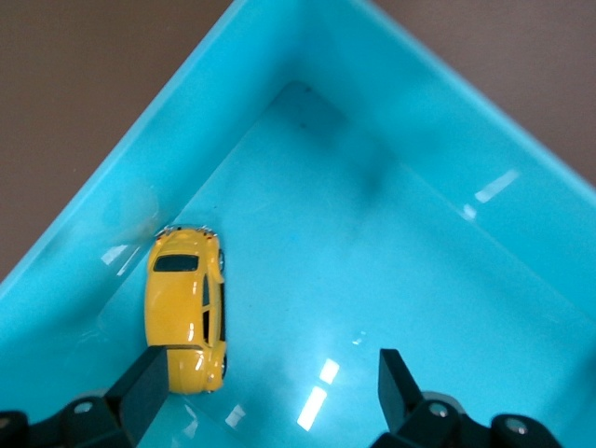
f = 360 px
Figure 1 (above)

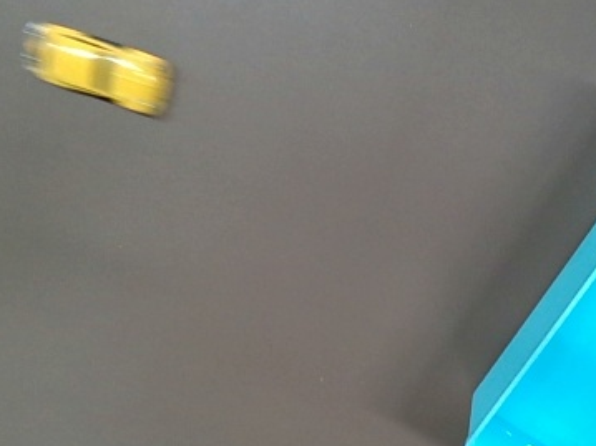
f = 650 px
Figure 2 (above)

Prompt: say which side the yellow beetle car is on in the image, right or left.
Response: left

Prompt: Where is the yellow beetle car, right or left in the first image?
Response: left

